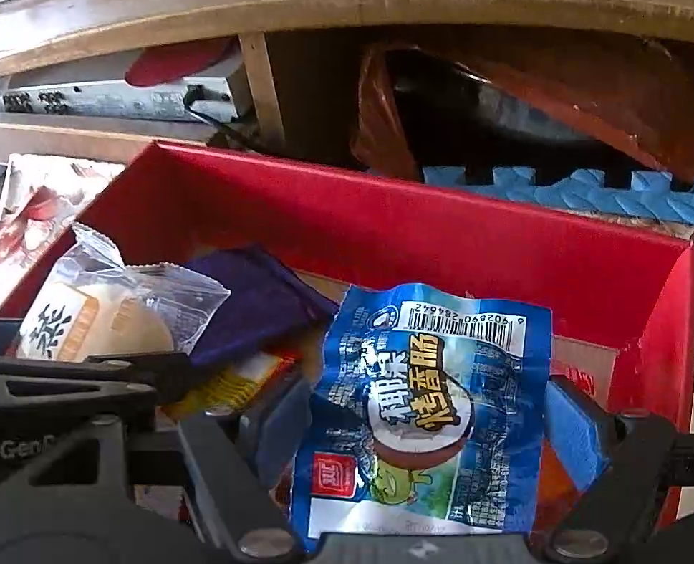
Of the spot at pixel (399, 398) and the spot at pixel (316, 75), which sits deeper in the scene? My answer is the spot at pixel (316, 75).
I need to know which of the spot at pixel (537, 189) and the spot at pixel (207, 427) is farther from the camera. It would be the spot at pixel (537, 189).
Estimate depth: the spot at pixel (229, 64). It's 34.0 centimetres away.
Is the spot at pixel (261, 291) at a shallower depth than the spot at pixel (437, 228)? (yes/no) No.
